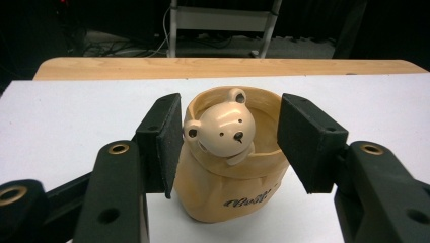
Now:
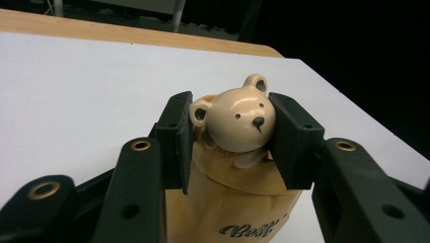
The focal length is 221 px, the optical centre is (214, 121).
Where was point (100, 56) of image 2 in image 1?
[293, 89]
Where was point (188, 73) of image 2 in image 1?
[359, 98]
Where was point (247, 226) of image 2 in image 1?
moved
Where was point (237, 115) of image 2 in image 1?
moved
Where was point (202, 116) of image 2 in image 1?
on the gripper
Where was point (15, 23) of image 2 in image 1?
[223, 68]
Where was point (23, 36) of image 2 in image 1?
[243, 79]
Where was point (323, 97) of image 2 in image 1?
out of view
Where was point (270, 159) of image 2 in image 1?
on the gripper
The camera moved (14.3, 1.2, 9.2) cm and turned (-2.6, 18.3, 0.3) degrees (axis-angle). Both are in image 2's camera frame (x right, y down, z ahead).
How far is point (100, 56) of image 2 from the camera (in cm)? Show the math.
Match in image 1: (293, 89)
Lens distortion: small
Without the rotation = (293, 89) rotated by (2.6, -18.3, -0.3) degrees = (219, 81)
Parallax in x = 219 - 100 = 119 px
Pixels from centre = 219 - 214 = 5 px
Depth = (focal length · move right - pixels from centre · move ahead) / parallax = (221 · 14.3 - 5 · 9.2) / 119 = (3160.3 - 46) / 119 = 3114.3 / 119 = 26.2 cm
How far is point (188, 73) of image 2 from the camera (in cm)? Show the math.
Match in image 1: (359, 98)
Lens distortion: small
Without the rotation = (359, 98) rotated by (2.6, -18.3, -0.3) degrees = (273, 91)
Parallax in x = 273 - 188 = 85 px
Pixels from centre = 273 - 214 = 59 px
Depth = (focal length · move right - pixels from centre · move ahead) / parallax = (221 · 14.3 - 59 · 9.2) / 85 = (3160.3 - 542.8) / 85 = 2617.5 / 85 = 30.8 cm
